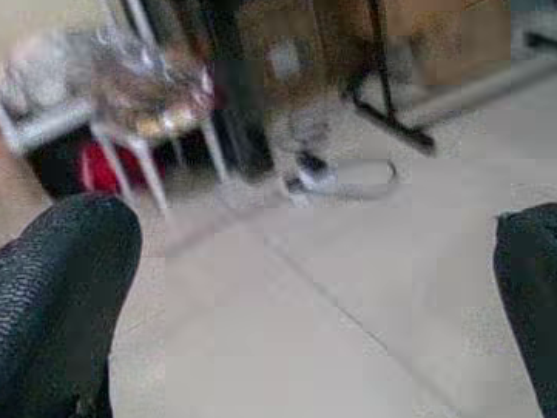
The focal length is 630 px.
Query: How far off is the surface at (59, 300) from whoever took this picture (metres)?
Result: 0.071 m
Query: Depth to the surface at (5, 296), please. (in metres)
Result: 0.068 m
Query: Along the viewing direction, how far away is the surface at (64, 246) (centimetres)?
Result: 7.6 cm
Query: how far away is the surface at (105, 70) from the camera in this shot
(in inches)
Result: 61.4 in
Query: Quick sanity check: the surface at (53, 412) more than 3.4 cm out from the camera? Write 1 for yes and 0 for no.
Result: 1
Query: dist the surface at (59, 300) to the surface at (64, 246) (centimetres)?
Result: 0.7 cm
